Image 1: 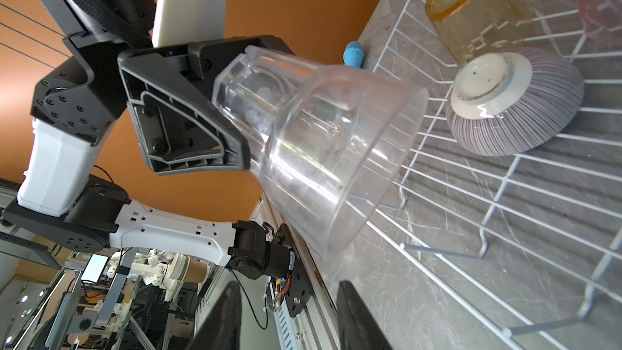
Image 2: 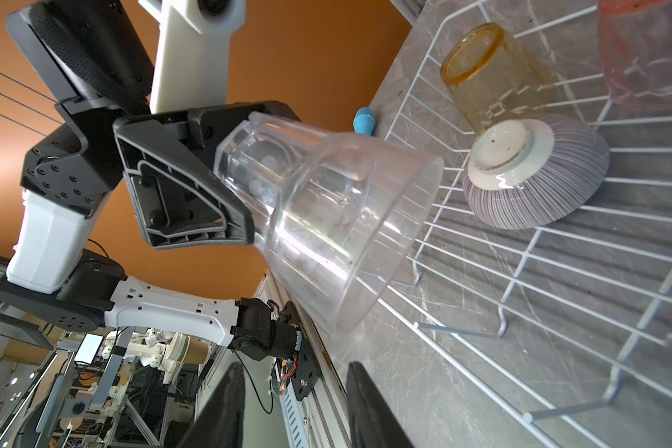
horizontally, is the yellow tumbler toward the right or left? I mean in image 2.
right
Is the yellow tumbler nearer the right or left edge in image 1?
right
